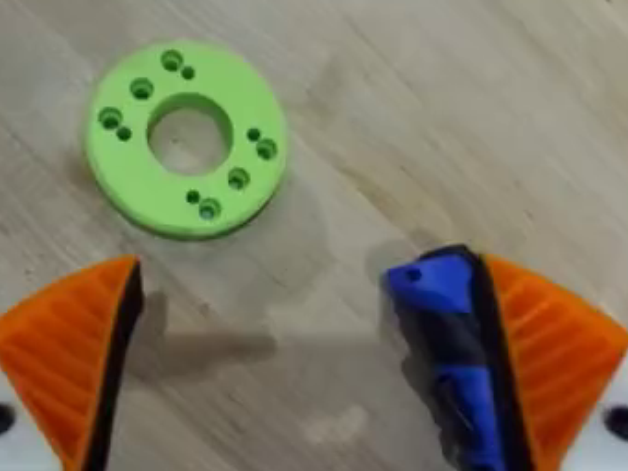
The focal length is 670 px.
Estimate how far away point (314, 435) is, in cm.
31.2
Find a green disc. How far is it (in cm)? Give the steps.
Position in the image: (179, 74)
Opposite edges: (90, 108), (283, 172)
Apparent size = sqrt((283 - 90)^2 + (172 - 108)^2) = 203 px
Physical size: about 8.8 cm
Distance from the camera = focal length * physical size / apparent size = 670 * 8.8 / 203 = 29.0 cm
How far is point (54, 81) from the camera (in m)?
0.307
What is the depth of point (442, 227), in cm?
34.3
